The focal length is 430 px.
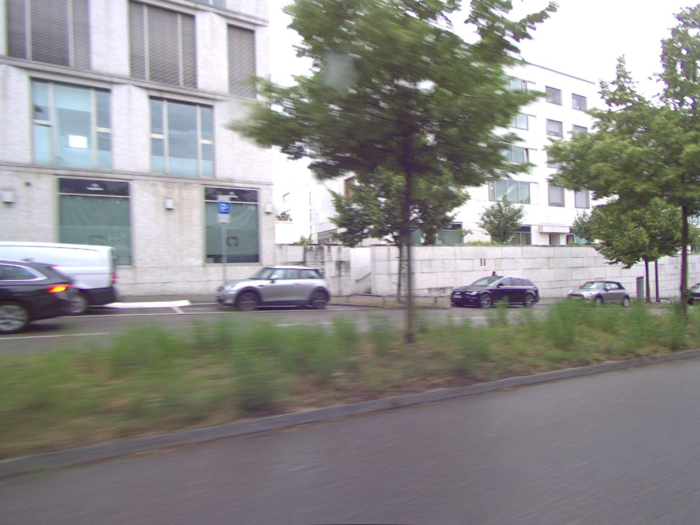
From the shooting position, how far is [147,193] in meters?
19.3

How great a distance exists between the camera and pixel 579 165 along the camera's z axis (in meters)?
11.8

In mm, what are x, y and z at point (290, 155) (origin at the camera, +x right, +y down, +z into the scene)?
(-960, -1689, 7098)

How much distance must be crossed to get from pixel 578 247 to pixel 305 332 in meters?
33.3

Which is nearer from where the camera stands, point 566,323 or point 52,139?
point 566,323

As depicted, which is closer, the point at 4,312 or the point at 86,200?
the point at 4,312

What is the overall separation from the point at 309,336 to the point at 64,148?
58.2 ft

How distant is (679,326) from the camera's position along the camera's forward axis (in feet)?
31.8

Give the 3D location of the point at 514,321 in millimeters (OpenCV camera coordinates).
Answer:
(3520, 1205, 9058)

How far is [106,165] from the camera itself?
62.0 ft

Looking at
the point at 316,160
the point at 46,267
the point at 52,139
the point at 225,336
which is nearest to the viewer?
the point at 225,336

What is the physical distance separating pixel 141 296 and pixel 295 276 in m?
5.88

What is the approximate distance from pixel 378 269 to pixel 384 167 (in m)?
16.7

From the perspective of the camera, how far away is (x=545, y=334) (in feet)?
25.3

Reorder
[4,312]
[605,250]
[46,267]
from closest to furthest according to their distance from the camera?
[4,312] < [46,267] < [605,250]

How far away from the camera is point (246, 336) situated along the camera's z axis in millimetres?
6039

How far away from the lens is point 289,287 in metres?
14.4

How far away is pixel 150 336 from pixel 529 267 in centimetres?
2974

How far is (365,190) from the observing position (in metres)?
15.9

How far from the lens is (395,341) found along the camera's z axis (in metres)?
6.41

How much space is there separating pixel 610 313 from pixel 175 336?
8.66 metres

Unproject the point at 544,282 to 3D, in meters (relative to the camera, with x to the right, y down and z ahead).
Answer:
(14.49, 1.42, 31.54)

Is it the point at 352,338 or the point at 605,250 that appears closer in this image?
the point at 352,338
